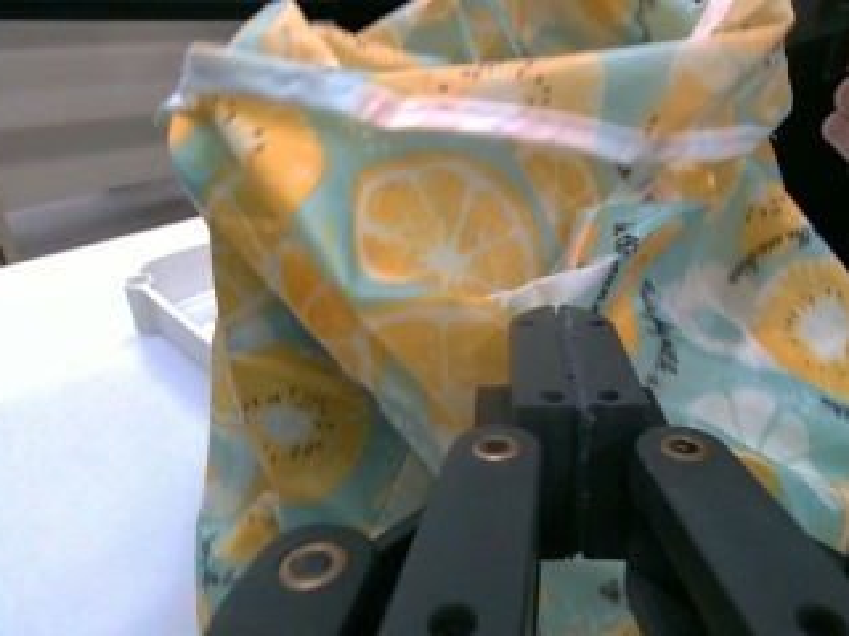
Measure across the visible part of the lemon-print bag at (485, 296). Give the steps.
Physical span ≈ 18.5 cm
Endpoints: (219, 315), (844, 272)
Span in pixels = sqrt((844 - 219)^2 + (315 - 272)^2) = 626 px
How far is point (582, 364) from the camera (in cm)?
9.2
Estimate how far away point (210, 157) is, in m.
0.13
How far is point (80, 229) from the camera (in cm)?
159.1
